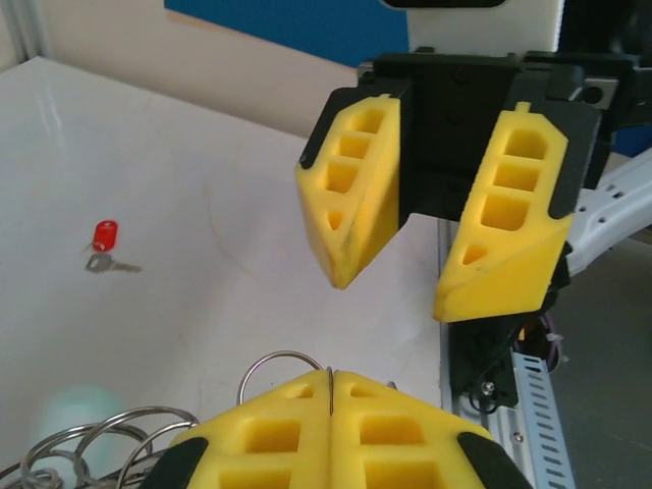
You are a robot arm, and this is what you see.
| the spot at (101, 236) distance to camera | 43.5 centimetres |
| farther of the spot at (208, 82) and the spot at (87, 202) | the spot at (208, 82) |
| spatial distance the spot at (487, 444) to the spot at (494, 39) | 13.9 centimetres |
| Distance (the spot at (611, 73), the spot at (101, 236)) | 45.9 centimetres |
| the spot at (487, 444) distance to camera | 6.2 centimetres |
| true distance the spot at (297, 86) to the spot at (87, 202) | 36.1 centimetres |
